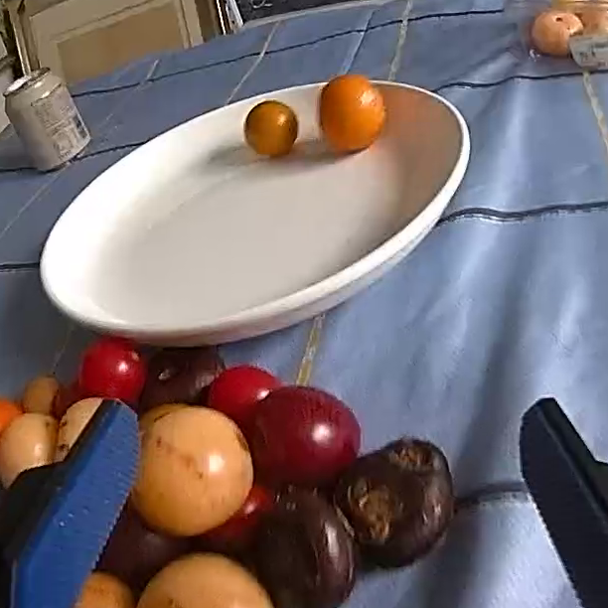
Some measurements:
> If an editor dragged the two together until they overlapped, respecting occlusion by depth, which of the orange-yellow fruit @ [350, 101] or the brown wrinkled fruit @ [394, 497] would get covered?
The orange-yellow fruit.
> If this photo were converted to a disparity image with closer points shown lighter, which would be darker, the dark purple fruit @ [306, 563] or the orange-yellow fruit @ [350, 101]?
The orange-yellow fruit.
